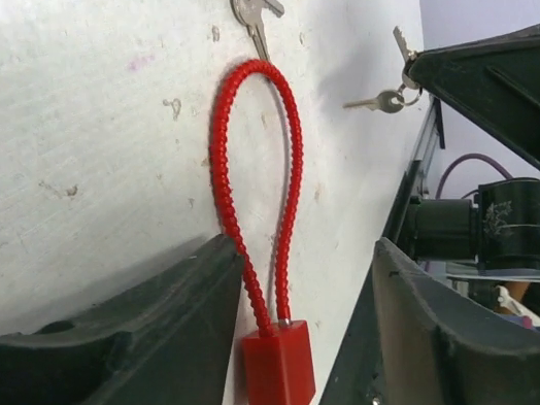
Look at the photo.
how far apart the spot at pixel (183, 284) and the spot at pixel (243, 337)
Report lengths in centimeters. 8.1 cm
Report the depth value at the spot at pixel (427, 309). Report lengths in centimeters. 8.2 cm
please estimate depth for the spot at pixel (19, 315)
Report lengths in centimeters. 9.9 cm
Report the depth value at the spot at pixel (97, 64). Report lengths in centimeters. 11.6 cm
Camera distance of the spot at pixel (445, 257) (centimeters)? 40.9 cm
